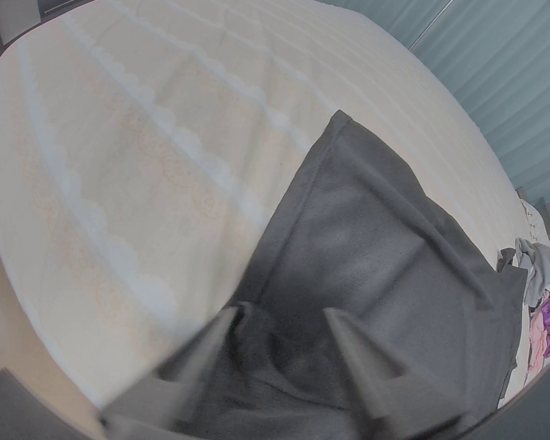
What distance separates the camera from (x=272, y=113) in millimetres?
157

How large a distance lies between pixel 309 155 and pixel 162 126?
0.367ft

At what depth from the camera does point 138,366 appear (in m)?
0.076

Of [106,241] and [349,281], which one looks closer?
[106,241]

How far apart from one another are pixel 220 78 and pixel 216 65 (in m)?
0.022

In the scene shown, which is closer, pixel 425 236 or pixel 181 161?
pixel 181 161

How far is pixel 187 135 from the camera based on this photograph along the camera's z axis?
124 mm

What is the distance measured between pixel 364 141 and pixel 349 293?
13.1cm

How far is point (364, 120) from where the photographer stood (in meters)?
0.205

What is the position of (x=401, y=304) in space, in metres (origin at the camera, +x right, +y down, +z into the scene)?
(0.099, 0.068, 0.133)

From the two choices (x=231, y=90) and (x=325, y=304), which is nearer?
(x=325, y=304)

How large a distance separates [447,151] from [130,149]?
0.468 meters

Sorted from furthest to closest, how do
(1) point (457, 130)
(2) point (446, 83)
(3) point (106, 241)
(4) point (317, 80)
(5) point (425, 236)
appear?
(2) point (446, 83) > (1) point (457, 130) > (4) point (317, 80) > (5) point (425, 236) > (3) point (106, 241)

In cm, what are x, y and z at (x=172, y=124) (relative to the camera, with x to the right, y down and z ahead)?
(-7.3, -6.7, 12.3)

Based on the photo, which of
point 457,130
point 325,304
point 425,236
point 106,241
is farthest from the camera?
point 457,130

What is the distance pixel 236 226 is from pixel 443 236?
0.698ft

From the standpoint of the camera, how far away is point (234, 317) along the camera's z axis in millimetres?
72

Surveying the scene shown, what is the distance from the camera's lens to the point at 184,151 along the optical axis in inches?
4.72

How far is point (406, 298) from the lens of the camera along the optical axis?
137mm

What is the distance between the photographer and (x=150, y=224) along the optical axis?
10.0 centimetres

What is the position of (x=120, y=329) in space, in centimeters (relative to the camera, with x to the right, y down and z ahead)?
(-8.0, 5.7, 7.9)

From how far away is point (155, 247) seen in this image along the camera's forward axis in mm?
97

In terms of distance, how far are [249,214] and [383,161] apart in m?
0.132
